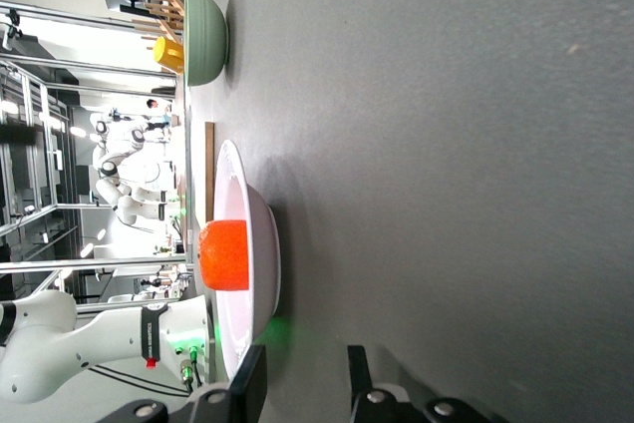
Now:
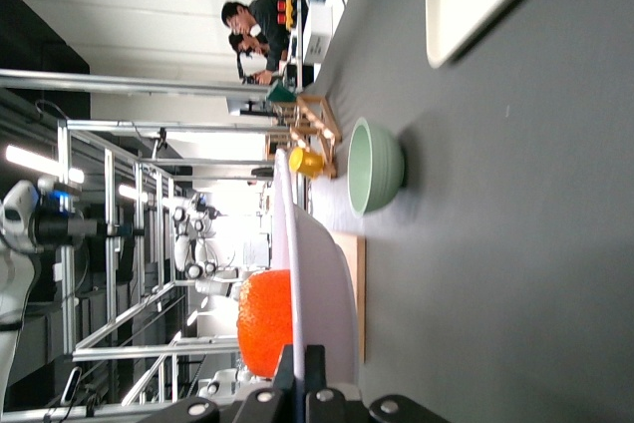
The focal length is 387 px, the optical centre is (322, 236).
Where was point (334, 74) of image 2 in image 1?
out of view
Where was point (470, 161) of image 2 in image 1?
[251, 17]
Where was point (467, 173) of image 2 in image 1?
[250, 29]
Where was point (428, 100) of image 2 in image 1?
out of view
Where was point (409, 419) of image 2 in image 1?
on the gripper
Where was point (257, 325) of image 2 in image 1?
moved
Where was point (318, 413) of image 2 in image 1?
on the gripper
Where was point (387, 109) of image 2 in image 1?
out of view
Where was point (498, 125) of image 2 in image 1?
out of view
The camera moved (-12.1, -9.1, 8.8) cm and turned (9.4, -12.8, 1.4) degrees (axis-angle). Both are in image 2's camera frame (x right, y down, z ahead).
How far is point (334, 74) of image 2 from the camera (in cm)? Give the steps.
Same point in image 1: out of view, so can't triangulate
Depth by eye ≈ 100.2 cm
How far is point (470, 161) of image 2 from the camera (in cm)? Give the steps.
Same point in image 1: (251, 17)
Lens distortion: small
With the camera's turn undone = (251, 17) rotated by (-9.4, 12.8, -1.4) degrees = (336, 98)
Disparity in x = 336 − 470 = -134 px
Pixels from centre = 336 − 322 = 14 px
Depth = (focal length × move right − pixels from centre × move ahead) / disparity = (387 × (-12.1) − 14 × 8.8) / (-134) = (-4682.7 − 123.2) / (-134) = -4805.9 / (-134) = 35.9 cm
